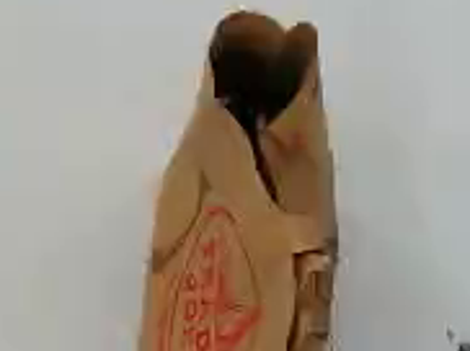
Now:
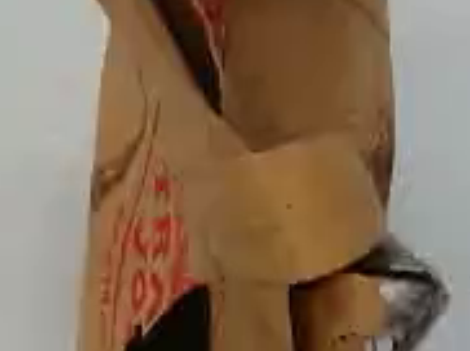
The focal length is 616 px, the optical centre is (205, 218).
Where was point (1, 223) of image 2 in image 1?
[75, 262]
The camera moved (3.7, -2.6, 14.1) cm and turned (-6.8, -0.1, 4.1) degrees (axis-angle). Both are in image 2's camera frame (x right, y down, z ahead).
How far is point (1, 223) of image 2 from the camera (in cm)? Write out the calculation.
Match in image 1: (75, 262)
Lens distortion: small
With the camera's turn undone = (75, 262) rotated by (6.8, 0.1, -4.1) degrees = (77, 198)
Parallax in x = 77 - 1 = 76 px
Pixels from centre = 77 - 205 = -128 px
Depth = (focal length * move right - pixels from centre * move ahead) / parallax = (616 * 3.7 - (-128) * 14.1) / 76 = (2279.2 - (-1804.8)) / 76 = 4084 / 76 = 53.7 cm
